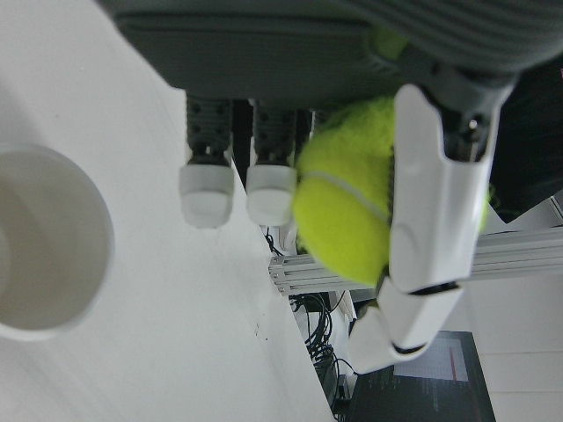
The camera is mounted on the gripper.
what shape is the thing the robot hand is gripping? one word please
round

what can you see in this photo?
a robot hand holding a yellow-green tennis ball, a white cup, a white table, a metal beam, some black cables and a dark screen.

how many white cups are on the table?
there is one white cup.

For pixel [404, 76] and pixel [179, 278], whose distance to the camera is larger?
Pixel [179, 278]

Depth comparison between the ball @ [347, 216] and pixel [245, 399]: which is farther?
Pixel [245, 399]

